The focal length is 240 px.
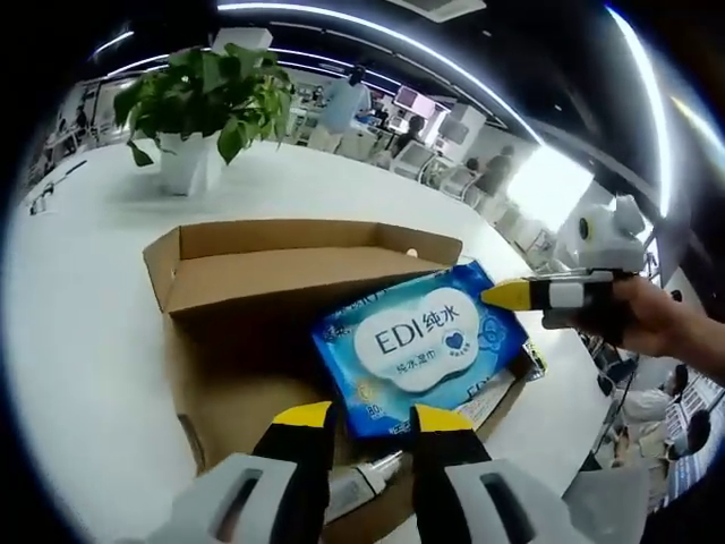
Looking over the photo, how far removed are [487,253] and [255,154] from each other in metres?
0.767

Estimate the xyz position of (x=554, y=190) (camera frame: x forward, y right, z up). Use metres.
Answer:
(3.161, 3.349, 1.877)

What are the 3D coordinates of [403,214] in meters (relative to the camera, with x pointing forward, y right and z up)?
(0.592, 0.080, 0.201)

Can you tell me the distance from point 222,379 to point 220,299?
0.292 feet

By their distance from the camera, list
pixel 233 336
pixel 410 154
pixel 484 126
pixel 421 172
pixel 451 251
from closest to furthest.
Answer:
pixel 233 336 < pixel 451 251 < pixel 410 154 < pixel 421 172 < pixel 484 126

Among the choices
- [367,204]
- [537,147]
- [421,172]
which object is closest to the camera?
[367,204]

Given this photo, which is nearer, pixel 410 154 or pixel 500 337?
pixel 500 337

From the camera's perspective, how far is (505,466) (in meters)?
0.054

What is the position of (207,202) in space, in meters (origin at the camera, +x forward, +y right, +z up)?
(0.322, -0.287, 0.157)

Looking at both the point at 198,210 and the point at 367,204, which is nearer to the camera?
the point at 198,210

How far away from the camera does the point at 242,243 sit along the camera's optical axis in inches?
9.99

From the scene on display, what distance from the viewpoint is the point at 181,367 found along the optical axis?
10.7 cm

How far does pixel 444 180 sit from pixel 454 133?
0.909m

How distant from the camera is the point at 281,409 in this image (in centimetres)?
17.5

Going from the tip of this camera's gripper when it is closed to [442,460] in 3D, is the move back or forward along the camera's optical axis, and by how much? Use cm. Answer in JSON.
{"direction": "back", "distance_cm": 6.0}

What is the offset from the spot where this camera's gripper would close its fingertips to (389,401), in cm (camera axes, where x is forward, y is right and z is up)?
(3.5, 1.4, -2.7)

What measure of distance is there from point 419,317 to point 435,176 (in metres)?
3.077

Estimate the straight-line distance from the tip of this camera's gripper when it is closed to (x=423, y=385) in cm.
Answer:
6.0

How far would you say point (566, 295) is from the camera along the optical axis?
0.145 metres

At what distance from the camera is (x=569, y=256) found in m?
2.960

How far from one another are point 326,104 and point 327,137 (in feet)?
1.282

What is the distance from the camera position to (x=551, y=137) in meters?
2.894

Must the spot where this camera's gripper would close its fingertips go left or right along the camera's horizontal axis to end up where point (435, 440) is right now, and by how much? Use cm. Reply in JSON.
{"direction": "right", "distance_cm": 2.6}

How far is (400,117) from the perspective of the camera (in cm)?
256.0

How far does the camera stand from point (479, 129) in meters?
4.101

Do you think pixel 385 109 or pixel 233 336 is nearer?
pixel 233 336

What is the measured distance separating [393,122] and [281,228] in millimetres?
3241
